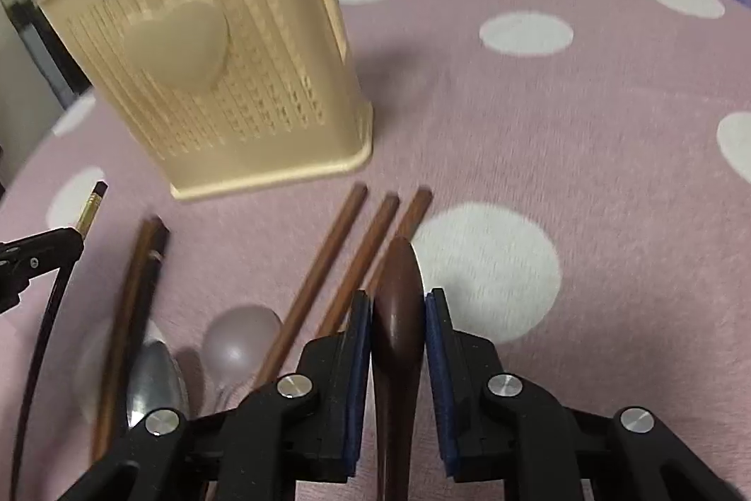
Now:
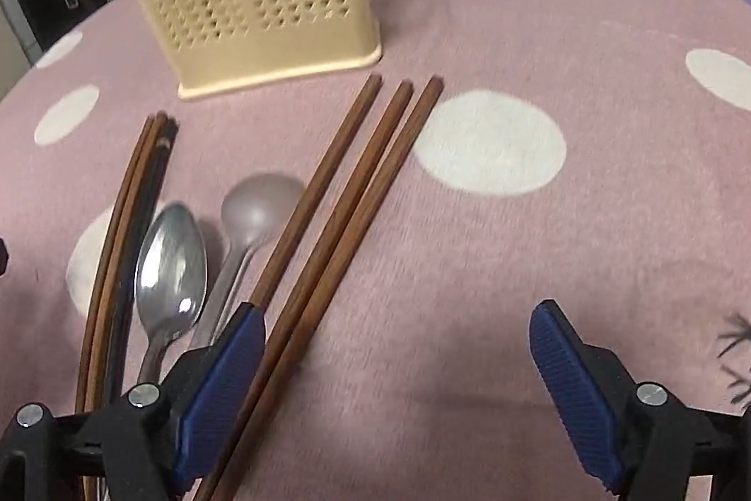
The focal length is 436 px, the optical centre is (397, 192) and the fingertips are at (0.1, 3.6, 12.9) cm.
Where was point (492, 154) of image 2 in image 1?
[475, 291]
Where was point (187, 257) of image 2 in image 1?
[168, 399]
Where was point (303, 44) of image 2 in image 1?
[282, 151]
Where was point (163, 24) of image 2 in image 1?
[139, 132]
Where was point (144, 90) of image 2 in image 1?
[143, 181]
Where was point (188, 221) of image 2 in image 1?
[167, 360]
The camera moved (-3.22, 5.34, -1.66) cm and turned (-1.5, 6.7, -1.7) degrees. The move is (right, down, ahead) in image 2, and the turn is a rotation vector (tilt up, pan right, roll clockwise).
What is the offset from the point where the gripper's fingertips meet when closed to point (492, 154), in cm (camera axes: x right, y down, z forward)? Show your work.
Same point in image 1: (475, 291)
Lens distortion: small
Without the rotation = (475, 291) rotated by (1.5, -6.7, 1.7) degrees = (420, 279)
Parallax in y = 279 − 154 = 125 px
Pixels from centre = 279 − 192 = 87 px
Depth = (focal length × move down − pixels from centre × move ahead) ÷ parallax = (436 × 5.34 − 87 × (-1.66)) ÷ 125 = (2328.24 − (-144.42)) ÷ 125 = 2472.66 ÷ 125 = 19.8 cm
Right of the camera = (x − centre x) × depth ÷ focal length = (492 − 397) × 19.8 ÷ 436 = 4.3 cm
Down from the camera = (y − centre y) × depth ÷ focal length = (154 − 192) × 19.8 ÷ 436 = -1.7 cm
Offset = (right, down, depth) − fingertips = (4.3, -1.7, 19.8) − (0.1, 3.6, 12.9) = (4.2, -5.3, 6.9) cm
If I closed now, would that point be between the fingertips? no
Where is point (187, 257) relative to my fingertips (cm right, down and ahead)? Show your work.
Same point in image 1: (168, 399)
Lens distortion: too large to triangulate
Estimated depth ≈ 15.3 cm
Right of the camera ≈ -8.1 cm
Down from the camera ≈ 2.5 cm
Offset = (right, down, depth) − fingertips = (-8.1, 2.5, 15.3) − (0.1, 3.6, 12.9) = (-8.2, -1.1, 2.4) cm
If I closed now, would that point be between the fingertips? no
